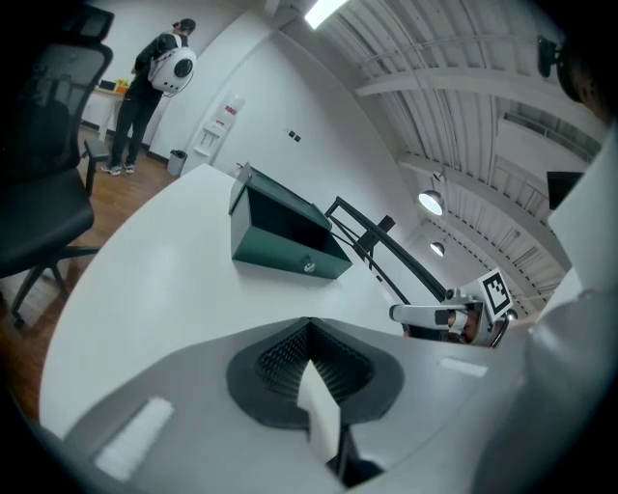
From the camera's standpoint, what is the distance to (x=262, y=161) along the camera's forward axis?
2050 mm

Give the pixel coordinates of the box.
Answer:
(291, 242)

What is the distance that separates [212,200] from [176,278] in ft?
0.621

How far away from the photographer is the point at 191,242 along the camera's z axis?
6.04 inches

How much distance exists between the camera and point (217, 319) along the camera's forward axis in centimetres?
11.5

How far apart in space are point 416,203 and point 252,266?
4584 millimetres

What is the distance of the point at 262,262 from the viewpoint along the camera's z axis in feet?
0.680

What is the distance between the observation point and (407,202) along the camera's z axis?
3347 mm

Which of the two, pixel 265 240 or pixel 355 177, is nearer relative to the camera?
pixel 265 240

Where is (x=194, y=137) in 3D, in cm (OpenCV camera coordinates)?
(-151.5, -143.0, 135.1)

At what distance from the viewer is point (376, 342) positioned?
0.066 meters

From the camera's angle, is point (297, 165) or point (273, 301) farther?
point (297, 165)

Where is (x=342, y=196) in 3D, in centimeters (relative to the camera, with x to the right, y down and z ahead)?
(64.5, -97.7, 275.7)

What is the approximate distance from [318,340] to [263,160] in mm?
2521

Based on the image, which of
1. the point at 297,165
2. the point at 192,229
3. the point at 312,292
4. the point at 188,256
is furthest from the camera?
the point at 297,165

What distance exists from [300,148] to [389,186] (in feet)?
7.086

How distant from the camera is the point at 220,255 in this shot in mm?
174

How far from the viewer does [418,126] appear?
1736 mm
